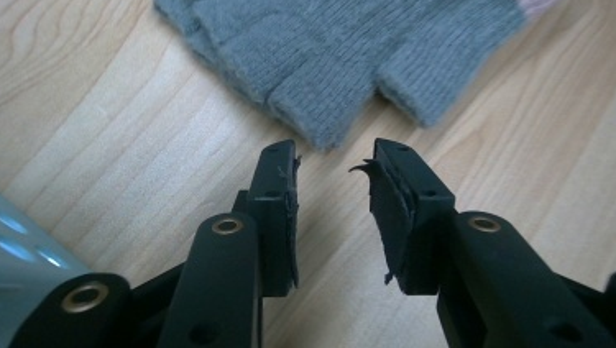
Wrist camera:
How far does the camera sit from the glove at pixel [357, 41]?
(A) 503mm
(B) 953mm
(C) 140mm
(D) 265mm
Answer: C
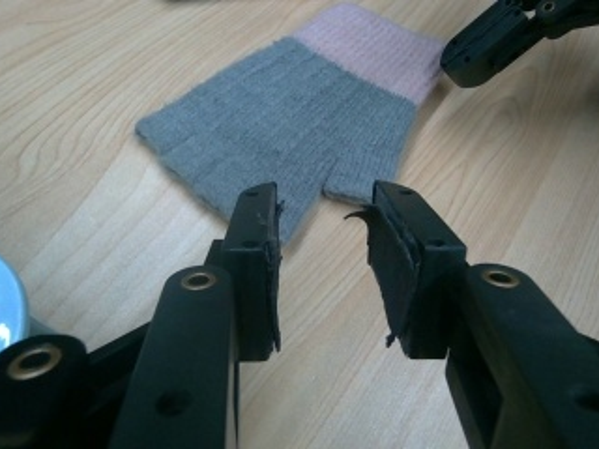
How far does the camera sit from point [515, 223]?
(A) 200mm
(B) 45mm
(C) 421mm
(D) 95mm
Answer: A
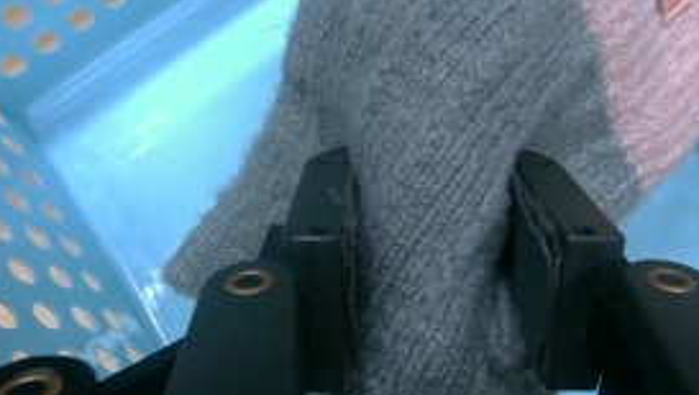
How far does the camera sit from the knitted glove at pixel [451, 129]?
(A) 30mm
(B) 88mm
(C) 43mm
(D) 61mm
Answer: B
